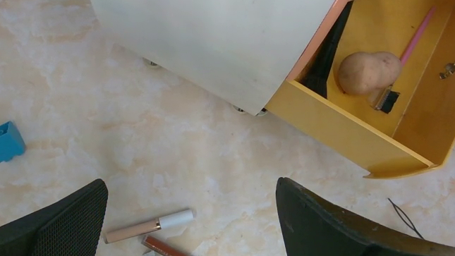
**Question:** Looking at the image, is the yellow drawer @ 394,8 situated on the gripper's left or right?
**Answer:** Right.

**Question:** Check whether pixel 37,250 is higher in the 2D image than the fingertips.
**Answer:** No.

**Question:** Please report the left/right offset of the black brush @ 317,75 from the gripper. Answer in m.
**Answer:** Right 0.118m.

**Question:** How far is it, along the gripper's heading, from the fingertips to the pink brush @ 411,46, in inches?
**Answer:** Around 7.4in.

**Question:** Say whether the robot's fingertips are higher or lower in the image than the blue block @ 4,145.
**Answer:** Lower.

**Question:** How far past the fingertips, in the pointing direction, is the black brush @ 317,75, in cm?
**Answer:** Around 15.3cm.

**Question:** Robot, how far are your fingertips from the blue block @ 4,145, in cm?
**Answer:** Around 29.1cm.

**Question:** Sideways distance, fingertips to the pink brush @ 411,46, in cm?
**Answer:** Right 22.0cm.

